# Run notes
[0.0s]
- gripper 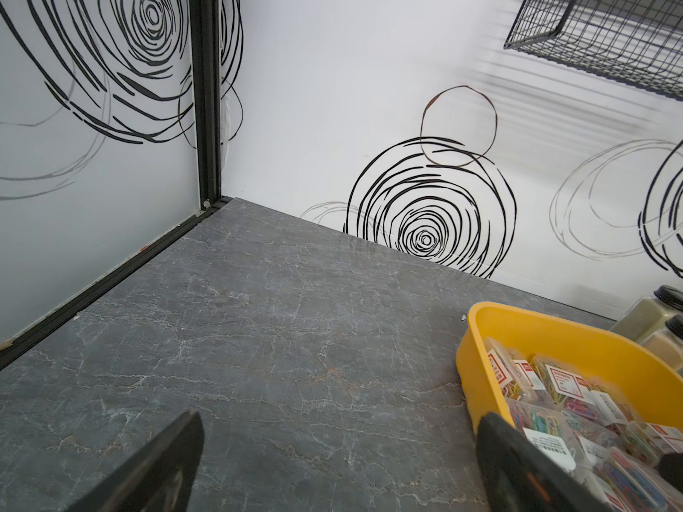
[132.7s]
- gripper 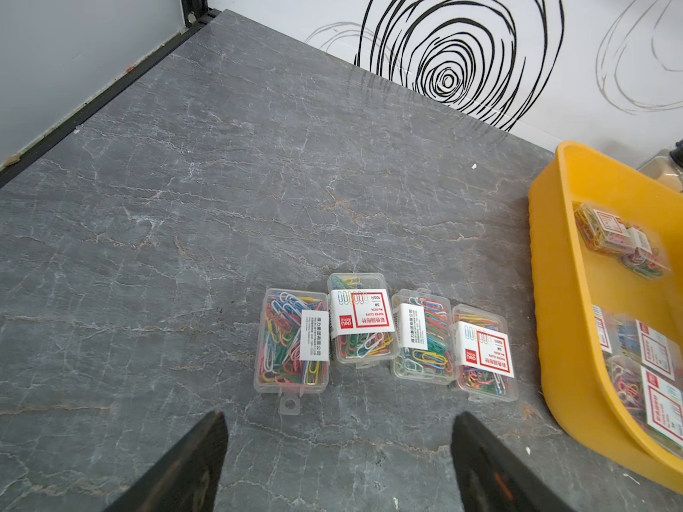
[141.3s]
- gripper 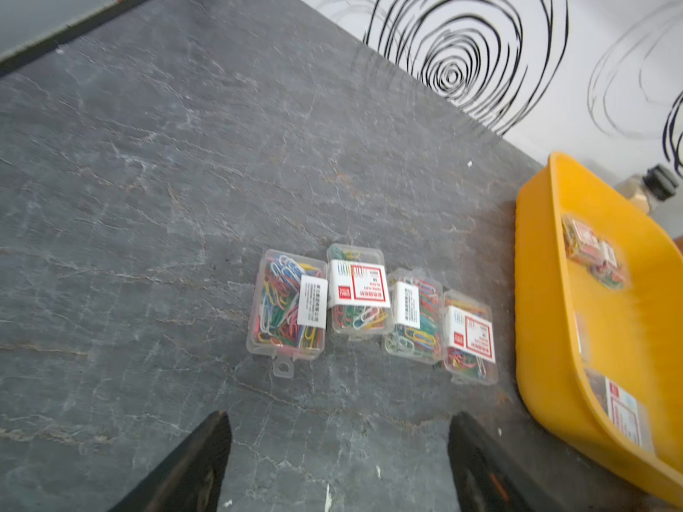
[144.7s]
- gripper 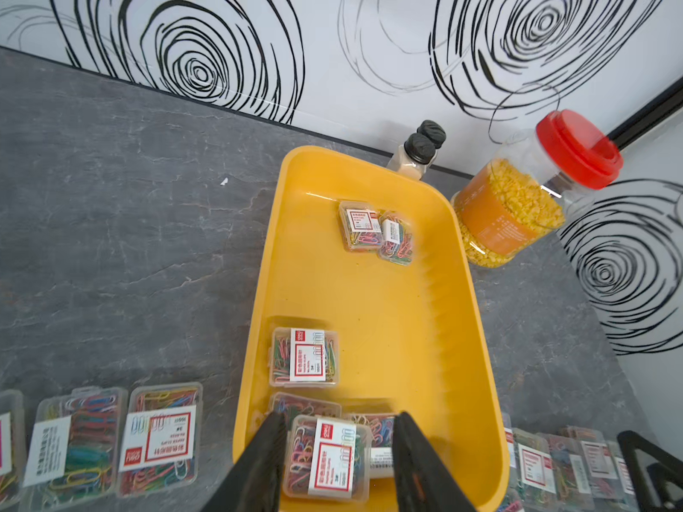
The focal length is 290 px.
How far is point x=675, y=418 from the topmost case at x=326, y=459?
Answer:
Looks like 63.1 cm.
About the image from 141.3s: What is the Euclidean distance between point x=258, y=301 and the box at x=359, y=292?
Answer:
It's about 7.5 cm.
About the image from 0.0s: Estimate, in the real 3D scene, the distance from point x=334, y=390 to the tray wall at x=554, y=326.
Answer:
I'd say 28.0 cm.
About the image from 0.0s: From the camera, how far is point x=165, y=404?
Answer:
Roughly 24.1 cm from the viewpoint.
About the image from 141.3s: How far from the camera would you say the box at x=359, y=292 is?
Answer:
I'd estimate 22.4 cm.
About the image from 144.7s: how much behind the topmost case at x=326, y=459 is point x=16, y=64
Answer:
Around 12.0 cm deeper.
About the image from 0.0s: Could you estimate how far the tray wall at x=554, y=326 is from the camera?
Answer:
Depth: 35.1 cm.
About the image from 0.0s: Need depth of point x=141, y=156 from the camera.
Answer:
Somewhere near 40.4 cm.
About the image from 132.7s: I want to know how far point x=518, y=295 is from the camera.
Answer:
Looks like 31.8 cm.
